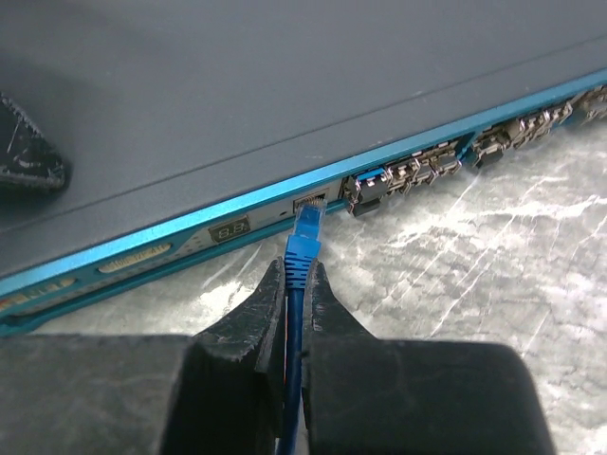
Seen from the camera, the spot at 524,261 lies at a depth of 17.5cm.
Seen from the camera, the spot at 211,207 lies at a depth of 13.0cm.
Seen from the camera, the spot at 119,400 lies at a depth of 3.1cm.
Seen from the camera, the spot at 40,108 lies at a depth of 14.0cm.
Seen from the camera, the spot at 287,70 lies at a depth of 15.5cm.
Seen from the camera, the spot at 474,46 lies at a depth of 16.6cm.
